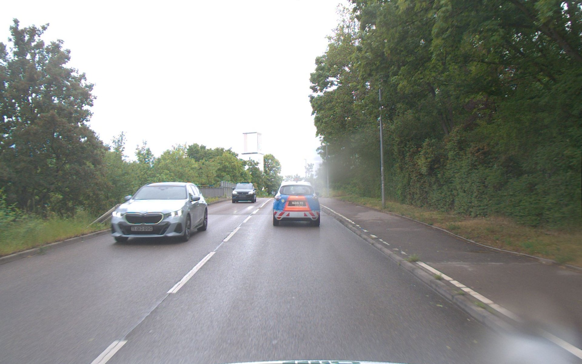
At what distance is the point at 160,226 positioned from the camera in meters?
12.8

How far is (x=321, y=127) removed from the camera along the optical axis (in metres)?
37.1

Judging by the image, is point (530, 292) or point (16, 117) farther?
point (16, 117)

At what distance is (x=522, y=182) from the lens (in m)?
12.9

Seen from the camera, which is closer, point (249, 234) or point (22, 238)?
point (22, 238)

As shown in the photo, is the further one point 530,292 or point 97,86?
point 97,86

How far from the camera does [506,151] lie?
1630 cm

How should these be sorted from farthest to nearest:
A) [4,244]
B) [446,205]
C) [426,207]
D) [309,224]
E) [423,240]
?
[426,207] → [446,205] → [309,224] → [423,240] → [4,244]

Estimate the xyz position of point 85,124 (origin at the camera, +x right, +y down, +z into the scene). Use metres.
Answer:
(-6.85, -1.68, 15.95)

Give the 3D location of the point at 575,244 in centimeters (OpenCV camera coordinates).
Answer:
(546, 121, 954)

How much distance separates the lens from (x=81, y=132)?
15.9 metres

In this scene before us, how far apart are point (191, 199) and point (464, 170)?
376 inches

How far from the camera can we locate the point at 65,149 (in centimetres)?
1640

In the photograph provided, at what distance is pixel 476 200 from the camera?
16.6 meters

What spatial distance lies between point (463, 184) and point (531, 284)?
452 inches

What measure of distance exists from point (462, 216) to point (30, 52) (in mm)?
15775

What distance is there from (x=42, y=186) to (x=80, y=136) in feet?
10.1

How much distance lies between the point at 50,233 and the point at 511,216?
12.4m

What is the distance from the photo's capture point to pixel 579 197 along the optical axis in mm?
10924

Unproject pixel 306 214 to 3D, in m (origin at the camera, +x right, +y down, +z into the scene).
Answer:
(0.38, 1.14, 16.63)

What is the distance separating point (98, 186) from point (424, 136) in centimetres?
1501

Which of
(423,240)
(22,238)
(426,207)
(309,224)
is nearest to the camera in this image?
(22,238)

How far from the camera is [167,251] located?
1094cm
